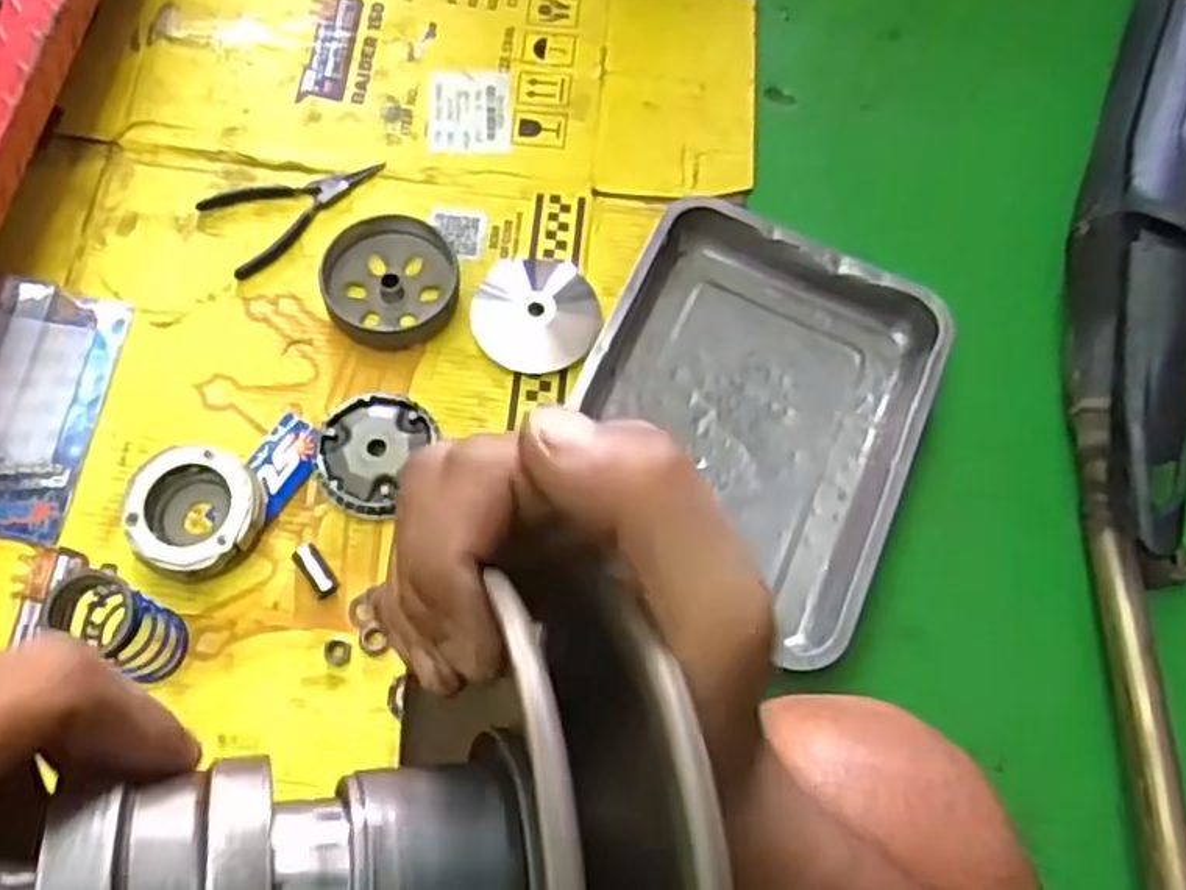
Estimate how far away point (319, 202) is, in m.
0.865
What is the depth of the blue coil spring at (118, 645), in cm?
65.7
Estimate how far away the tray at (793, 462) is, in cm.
76.7
